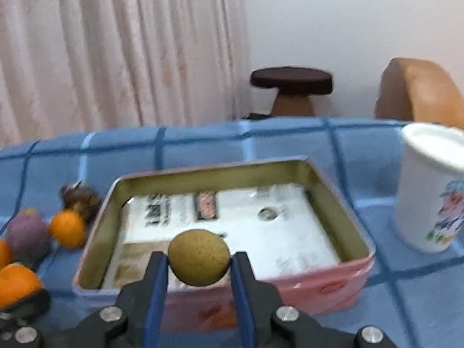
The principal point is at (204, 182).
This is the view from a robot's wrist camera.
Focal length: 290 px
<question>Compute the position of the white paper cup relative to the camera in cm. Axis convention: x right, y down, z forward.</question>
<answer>(18.8, -0.4, 16.8)</answer>
